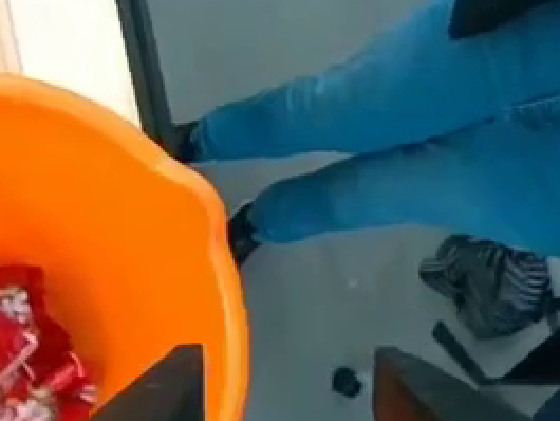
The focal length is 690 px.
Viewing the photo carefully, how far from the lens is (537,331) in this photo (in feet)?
6.237

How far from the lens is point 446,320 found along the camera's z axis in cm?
180.9

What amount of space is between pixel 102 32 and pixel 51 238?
0.518ft

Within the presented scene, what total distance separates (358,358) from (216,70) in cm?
73.0

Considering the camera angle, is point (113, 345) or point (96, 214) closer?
point (96, 214)

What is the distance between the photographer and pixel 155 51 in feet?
1.352

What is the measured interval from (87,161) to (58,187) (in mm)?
23

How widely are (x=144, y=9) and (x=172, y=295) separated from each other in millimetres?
224

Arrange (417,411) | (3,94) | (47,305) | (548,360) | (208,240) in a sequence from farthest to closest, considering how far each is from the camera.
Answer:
(548,360)
(47,305)
(208,240)
(3,94)
(417,411)

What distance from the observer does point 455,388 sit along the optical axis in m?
0.089

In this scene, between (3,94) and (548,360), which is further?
(548,360)

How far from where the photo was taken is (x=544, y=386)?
1804 mm

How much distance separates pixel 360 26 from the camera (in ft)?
6.135

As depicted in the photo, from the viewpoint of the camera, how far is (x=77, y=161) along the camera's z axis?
24.1cm

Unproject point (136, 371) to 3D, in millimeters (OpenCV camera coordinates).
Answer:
(-58, 65, 269)

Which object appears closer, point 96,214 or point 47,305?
point 96,214

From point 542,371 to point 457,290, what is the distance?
281mm

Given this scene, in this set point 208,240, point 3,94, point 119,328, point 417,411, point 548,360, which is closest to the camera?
point 417,411

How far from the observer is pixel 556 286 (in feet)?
5.691

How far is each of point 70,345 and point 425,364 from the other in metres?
0.237

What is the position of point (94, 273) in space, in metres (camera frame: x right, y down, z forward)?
(-0.079, 0.027, 0.284)

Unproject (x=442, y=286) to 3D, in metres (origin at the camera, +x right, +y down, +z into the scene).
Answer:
(0.420, 0.200, 1.810)

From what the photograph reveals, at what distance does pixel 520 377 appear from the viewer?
1777 mm
